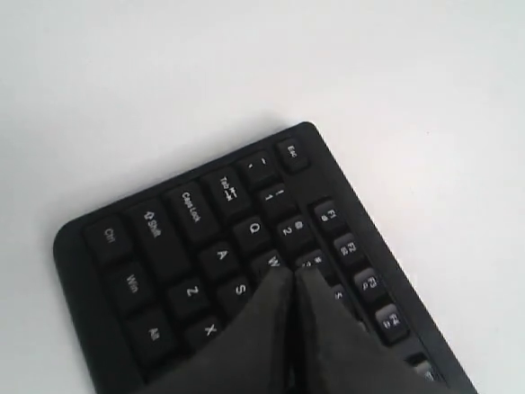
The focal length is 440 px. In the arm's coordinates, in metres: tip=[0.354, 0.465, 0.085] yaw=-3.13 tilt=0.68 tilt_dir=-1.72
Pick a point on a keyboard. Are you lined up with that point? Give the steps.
Keyboard: at (160, 267)
Where the gripper would land if it went straight down: (257, 331)
Error right in the picture ≈ -0.046 m
Error up in the picture ≈ 0.027 m
Picture right, in the arm's axes = (cos(yaw), sin(yaw)) = (cos(-3.13), sin(-3.13)) = (-1.000, -0.012)
Picture up, in the arm's axes = (-sin(yaw), cos(yaw)) = (0.012, -1.000)
Move = error right × picture right + error up × picture up = -0.046 × (-1.000, -0.012) + 0.027 × (0.012, -1.000) = (0.046, -0.026) m
Goal = tip + move = (0.354, 0.465) + (0.046, -0.026) = (0.400, 0.439) m
Distance to move = √(0.046² + (-0.026)²) = 0.053 m
Lined up (within 0.02 m)? 0.053 ≥ 0.02, so no
